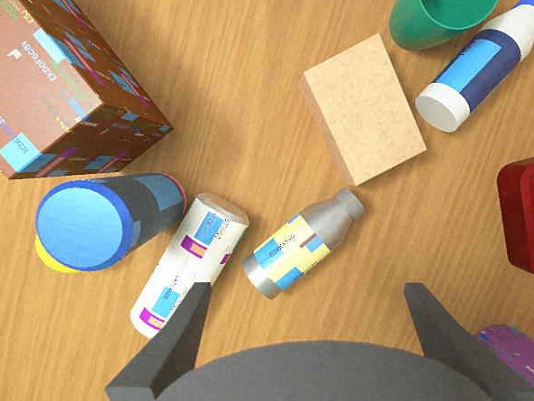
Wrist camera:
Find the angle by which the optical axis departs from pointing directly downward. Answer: 7 degrees
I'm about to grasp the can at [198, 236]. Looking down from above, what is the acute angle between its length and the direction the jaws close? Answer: 58 degrees
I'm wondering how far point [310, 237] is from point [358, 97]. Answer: 0.124 m
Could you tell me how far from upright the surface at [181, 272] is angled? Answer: 83 degrees
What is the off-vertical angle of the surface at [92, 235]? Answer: 90 degrees
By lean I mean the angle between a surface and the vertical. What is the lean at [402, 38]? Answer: 10 degrees
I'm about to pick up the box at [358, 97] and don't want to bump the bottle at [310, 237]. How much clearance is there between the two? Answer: 0.005 m
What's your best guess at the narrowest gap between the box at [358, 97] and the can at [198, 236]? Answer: 0.098 m
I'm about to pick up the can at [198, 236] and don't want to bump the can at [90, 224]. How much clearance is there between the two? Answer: 0.006 m
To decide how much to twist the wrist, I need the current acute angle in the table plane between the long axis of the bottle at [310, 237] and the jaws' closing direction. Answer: 40 degrees
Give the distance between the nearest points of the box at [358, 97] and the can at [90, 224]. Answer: 0.142 m
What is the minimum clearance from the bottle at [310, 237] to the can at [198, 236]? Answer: 0.012 m
